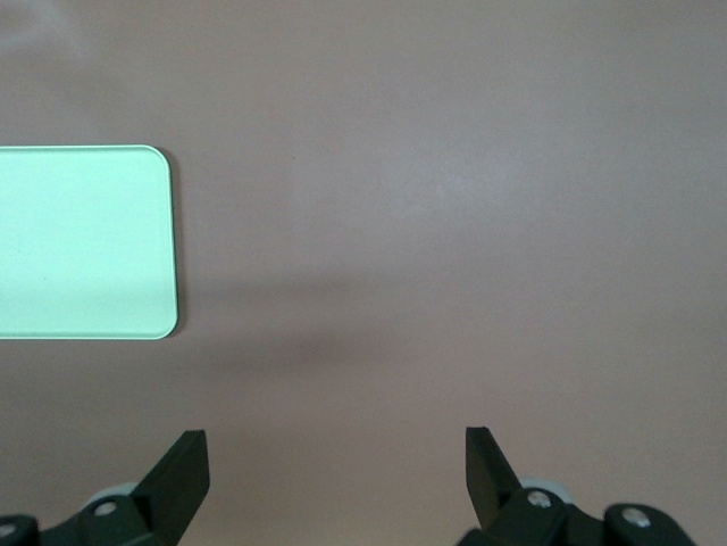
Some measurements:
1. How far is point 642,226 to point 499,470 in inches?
22.9 inches
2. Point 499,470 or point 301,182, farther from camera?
point 301,182
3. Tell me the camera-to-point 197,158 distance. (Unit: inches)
23.3 inches
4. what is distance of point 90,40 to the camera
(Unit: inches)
22.7 inches
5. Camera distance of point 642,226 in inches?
22.9 inches
